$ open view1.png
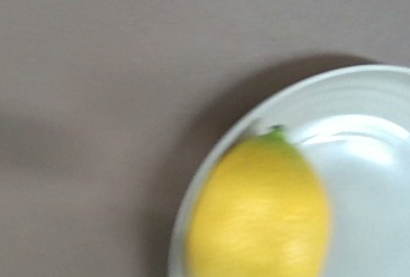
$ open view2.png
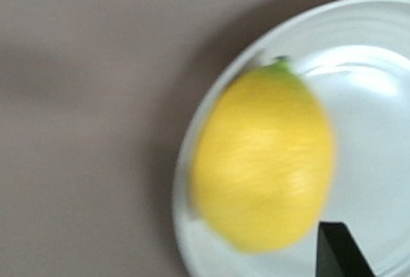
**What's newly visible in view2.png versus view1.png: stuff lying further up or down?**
down

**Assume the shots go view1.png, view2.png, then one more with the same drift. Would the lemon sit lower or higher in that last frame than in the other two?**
higher

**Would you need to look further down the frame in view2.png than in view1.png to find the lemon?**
no

